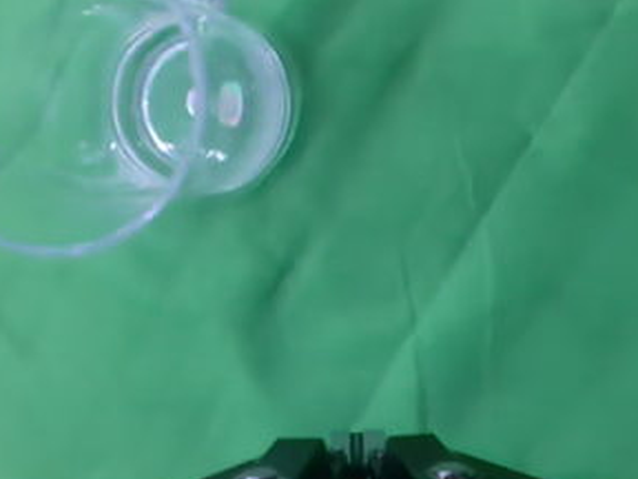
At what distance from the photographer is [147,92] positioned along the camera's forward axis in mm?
408

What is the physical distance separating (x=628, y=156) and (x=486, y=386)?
0.104 meters

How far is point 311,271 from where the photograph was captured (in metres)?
0.403

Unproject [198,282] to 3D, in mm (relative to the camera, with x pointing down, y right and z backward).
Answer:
(17, -49, -414)

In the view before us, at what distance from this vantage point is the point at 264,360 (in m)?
0.411

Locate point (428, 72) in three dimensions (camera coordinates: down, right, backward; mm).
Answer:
(-65, 42, -382)

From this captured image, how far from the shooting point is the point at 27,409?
0.437 metres

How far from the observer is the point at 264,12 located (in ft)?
1.291

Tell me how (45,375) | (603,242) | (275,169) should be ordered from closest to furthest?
(603,242)
(275,169)
(45,375)

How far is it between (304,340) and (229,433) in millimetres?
51

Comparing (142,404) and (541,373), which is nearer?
(541,373)

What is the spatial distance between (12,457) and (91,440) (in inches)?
1.47

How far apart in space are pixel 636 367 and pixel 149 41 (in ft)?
0.755

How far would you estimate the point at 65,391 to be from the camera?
0.432 metres

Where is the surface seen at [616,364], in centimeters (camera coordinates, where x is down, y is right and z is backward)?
(4.7, 11.3, -37.9)

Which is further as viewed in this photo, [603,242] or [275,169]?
[275,169]

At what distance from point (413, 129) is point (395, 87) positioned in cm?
1.8

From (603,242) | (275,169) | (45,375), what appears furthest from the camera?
(45,375)

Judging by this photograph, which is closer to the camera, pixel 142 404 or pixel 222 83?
pixel 222 83

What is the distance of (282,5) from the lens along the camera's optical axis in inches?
15.41

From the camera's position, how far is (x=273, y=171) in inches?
15.78

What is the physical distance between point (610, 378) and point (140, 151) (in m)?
0.206

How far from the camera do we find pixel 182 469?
0.424 meters
